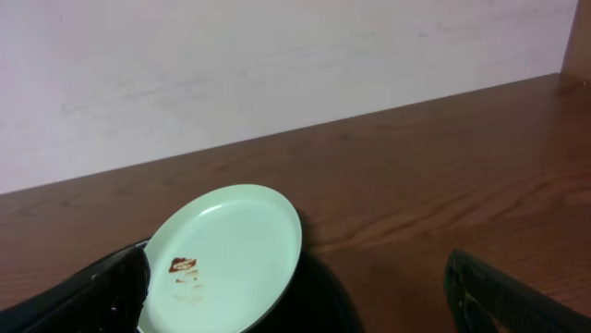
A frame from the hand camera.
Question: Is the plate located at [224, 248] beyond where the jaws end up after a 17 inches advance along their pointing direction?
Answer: no

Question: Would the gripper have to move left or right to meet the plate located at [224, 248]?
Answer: left

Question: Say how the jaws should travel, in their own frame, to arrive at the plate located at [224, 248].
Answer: left 2.9 inches, down 5.7 inches, forward 7.2 inches

